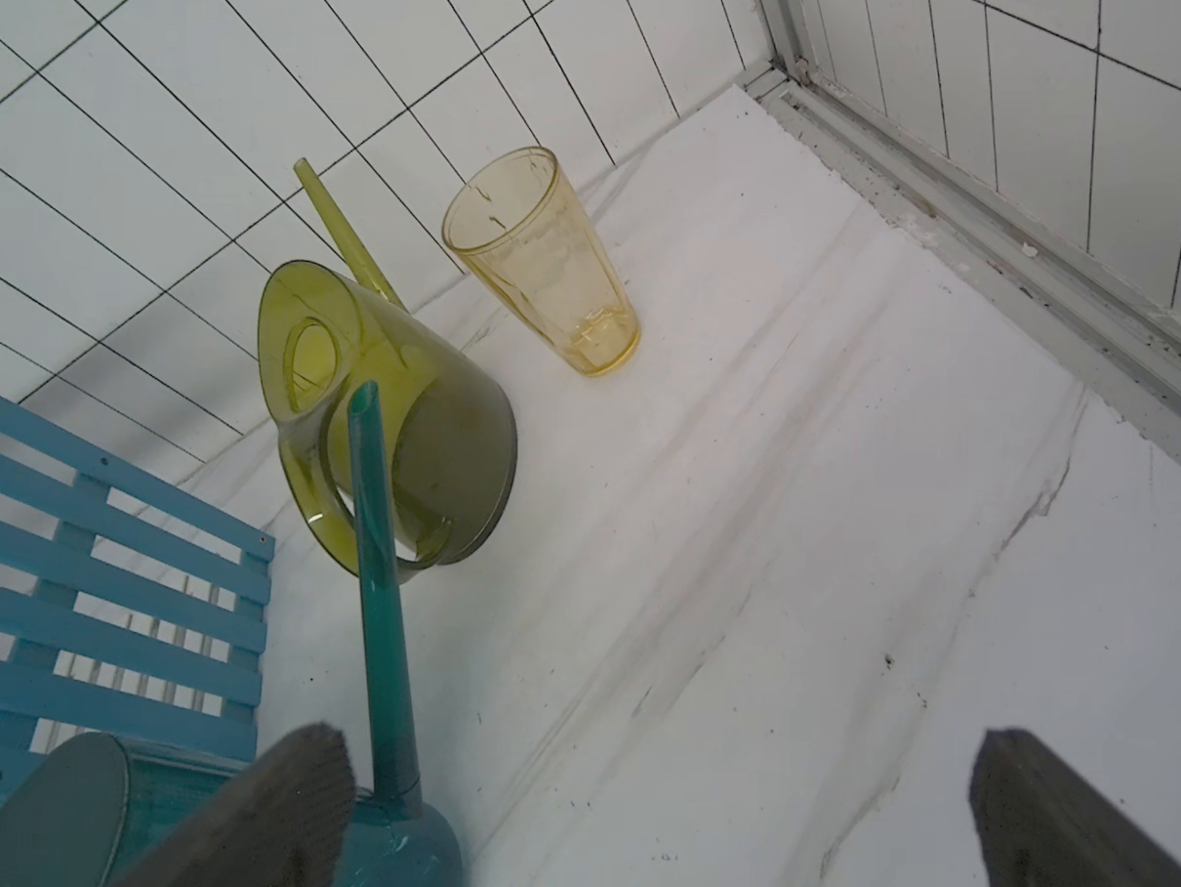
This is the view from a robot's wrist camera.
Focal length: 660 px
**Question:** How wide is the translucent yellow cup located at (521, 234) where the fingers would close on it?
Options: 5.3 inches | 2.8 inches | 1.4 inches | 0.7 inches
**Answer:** 2.8 inches

